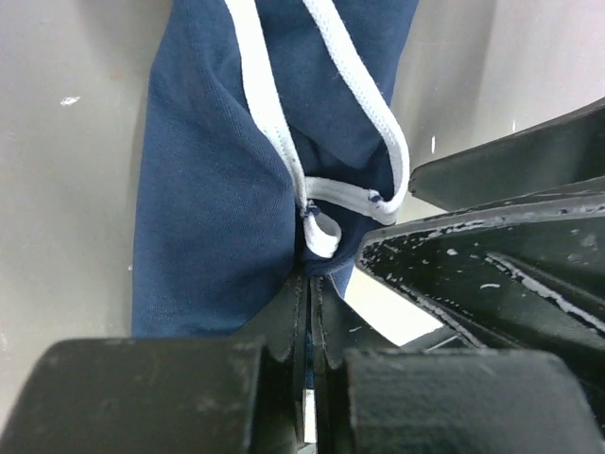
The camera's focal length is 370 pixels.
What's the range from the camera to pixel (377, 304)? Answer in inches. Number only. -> 7.6
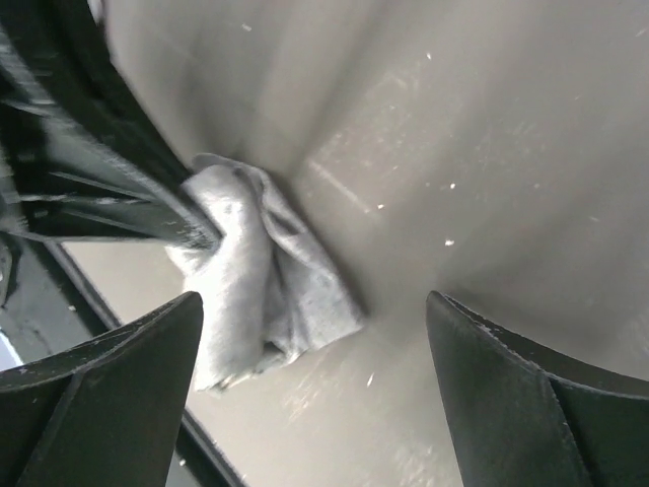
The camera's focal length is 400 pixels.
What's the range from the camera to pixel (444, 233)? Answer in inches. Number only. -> 5.7
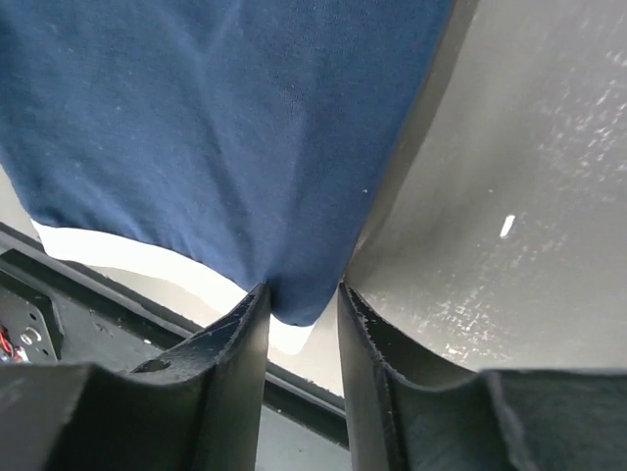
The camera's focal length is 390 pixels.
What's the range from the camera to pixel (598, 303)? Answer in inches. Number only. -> 4.5
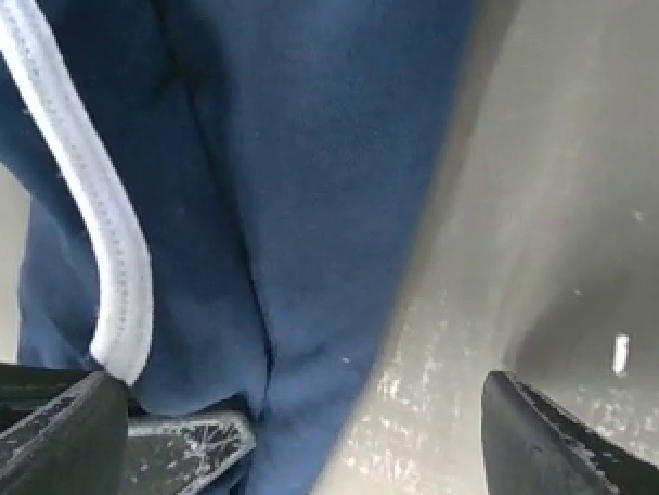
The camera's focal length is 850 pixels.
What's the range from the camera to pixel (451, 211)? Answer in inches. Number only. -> 5.7
